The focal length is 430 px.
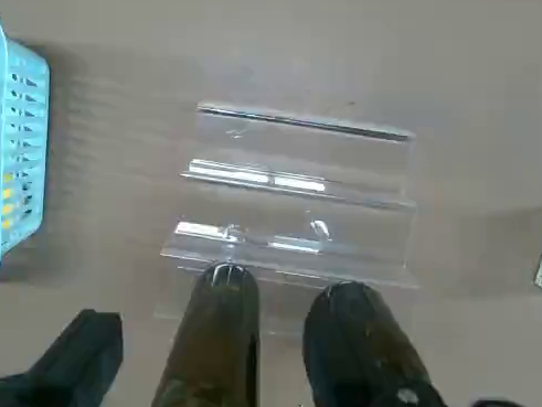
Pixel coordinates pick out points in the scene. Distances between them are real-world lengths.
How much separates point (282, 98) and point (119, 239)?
305mm

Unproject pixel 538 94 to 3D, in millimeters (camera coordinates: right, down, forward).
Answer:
(357, -147, 586)

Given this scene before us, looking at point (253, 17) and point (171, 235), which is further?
point (171, 235)

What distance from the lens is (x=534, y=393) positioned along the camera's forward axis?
2.195 ft

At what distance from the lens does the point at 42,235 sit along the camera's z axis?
0.60 meters

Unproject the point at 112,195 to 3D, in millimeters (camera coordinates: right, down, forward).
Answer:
(-226, -11, 593)

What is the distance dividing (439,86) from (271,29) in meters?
0.24

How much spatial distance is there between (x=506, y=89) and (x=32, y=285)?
723 mm

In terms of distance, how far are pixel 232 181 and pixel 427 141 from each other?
273mm

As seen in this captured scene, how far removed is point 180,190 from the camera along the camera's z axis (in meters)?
0.59

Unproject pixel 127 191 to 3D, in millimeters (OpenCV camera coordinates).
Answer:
(-203, -17, 592)

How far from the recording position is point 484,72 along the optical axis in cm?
57.8

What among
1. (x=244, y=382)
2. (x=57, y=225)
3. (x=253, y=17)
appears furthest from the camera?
(x=57, y=225)

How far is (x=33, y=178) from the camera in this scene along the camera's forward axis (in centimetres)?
54.8

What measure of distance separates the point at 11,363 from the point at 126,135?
399 mm

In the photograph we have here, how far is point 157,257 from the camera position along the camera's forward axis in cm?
61.2

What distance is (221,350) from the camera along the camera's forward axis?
30.6 centimetres

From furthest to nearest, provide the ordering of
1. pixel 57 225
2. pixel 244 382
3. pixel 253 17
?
1. pixel 57 225
2. pixel 253 17
3. pixel 244 382

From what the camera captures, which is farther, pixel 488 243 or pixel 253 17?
pixel 488 243

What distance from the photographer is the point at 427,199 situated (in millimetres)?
608

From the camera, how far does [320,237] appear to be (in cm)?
61.4

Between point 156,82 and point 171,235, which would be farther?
point 171,235

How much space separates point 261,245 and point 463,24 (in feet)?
1.31
